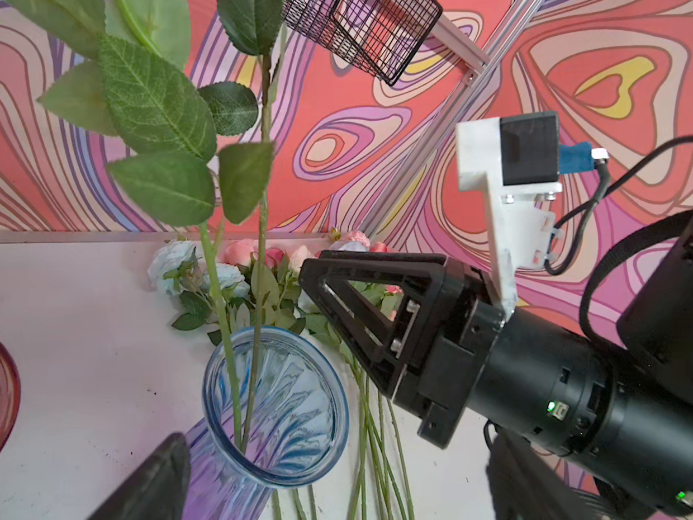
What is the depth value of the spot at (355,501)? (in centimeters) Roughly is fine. 46
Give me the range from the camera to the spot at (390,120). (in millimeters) 759
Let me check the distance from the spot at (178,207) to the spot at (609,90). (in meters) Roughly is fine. 0.74
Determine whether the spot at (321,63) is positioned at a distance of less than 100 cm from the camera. Yes.
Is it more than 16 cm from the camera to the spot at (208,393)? Yes.
